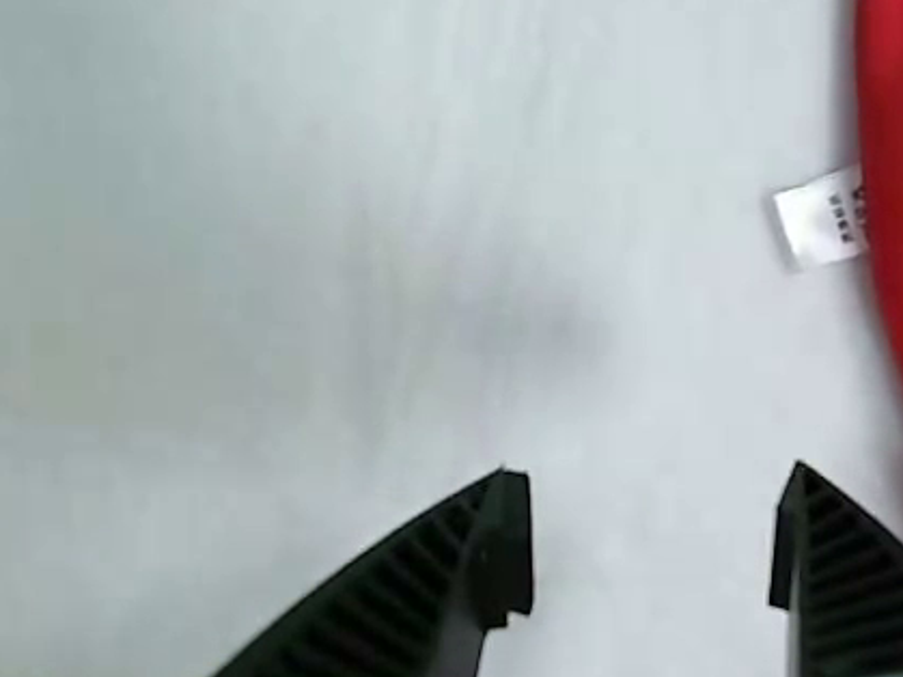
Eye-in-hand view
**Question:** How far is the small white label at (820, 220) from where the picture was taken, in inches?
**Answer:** 7.0 inches

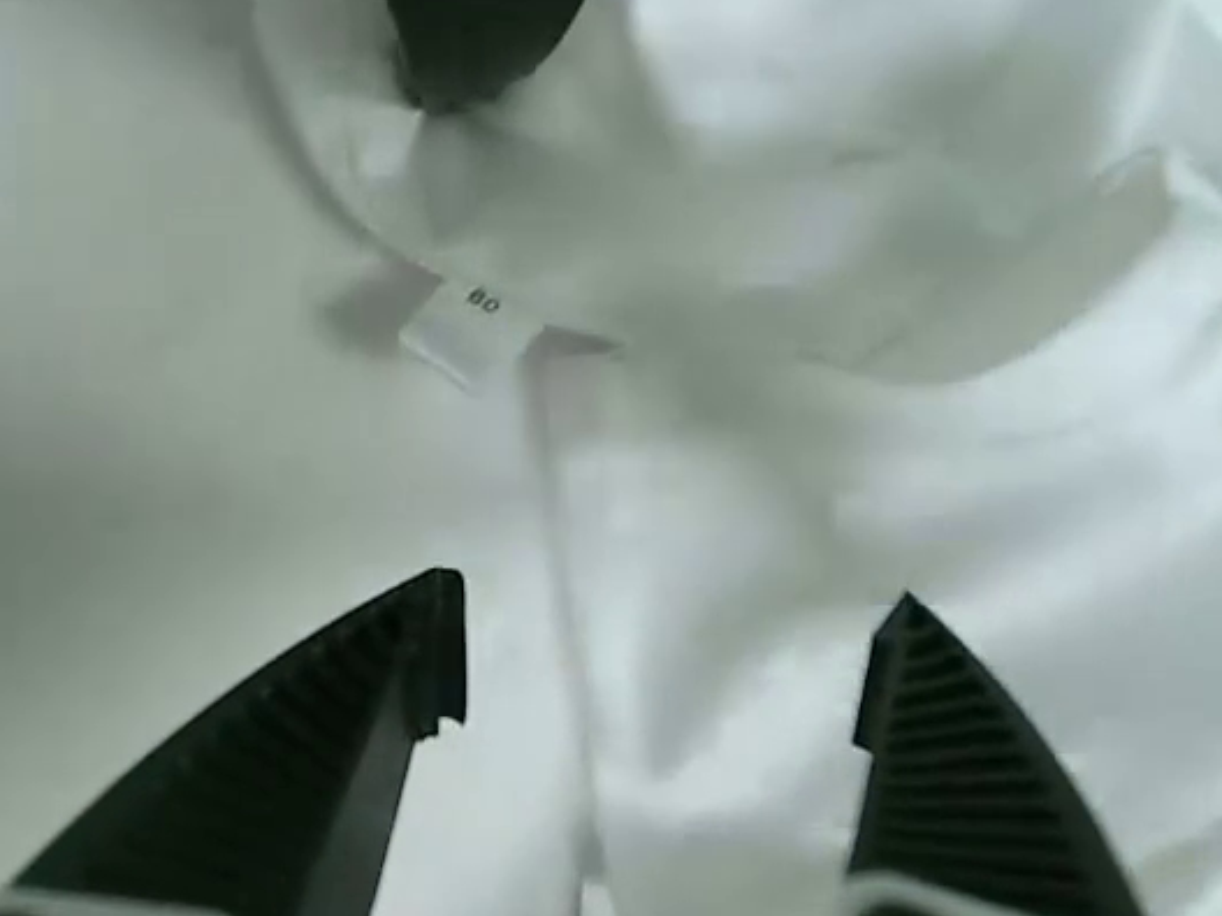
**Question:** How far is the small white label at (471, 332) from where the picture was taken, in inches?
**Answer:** 6.0 inches

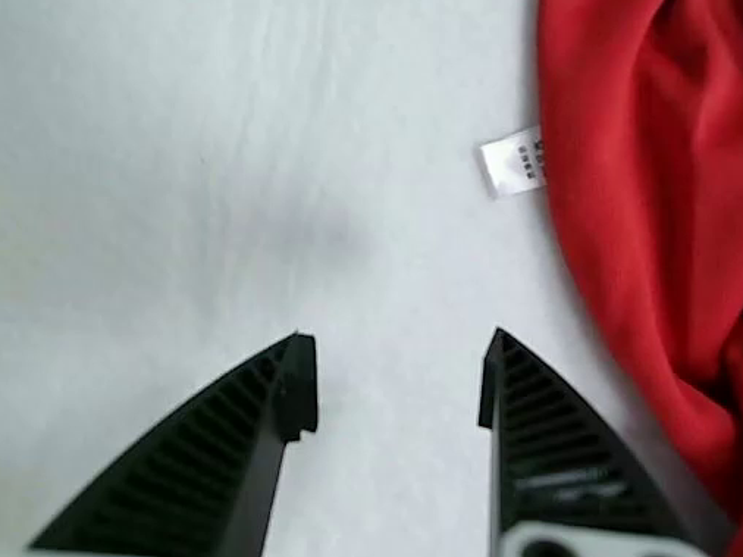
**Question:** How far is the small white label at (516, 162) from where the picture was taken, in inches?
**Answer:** 7.0 inches

